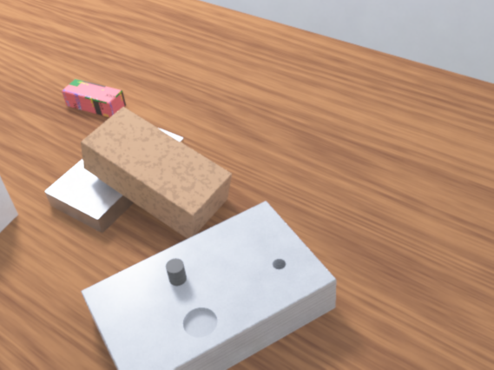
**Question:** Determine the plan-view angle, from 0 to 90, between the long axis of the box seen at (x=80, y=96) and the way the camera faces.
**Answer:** 60 deg

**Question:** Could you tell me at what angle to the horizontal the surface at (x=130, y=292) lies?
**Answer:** 0 deg

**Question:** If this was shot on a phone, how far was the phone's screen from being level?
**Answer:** 45 deg

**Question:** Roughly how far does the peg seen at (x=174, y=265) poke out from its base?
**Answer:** 1.4 cm

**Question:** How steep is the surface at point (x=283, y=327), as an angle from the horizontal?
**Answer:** 90 deg

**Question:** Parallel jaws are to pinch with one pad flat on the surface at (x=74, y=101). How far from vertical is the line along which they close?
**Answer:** 90 deg

